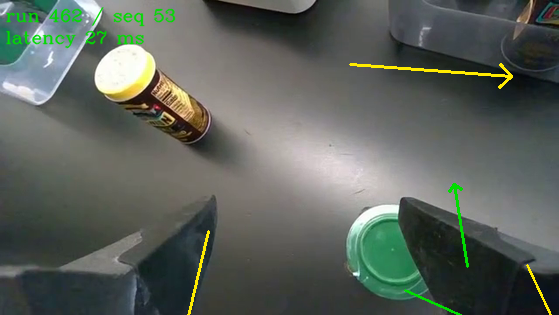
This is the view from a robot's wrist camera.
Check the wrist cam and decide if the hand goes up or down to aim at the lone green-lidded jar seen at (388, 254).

Down

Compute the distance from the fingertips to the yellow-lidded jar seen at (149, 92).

About 193 mm

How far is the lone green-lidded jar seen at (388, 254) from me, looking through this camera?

About 136 mm

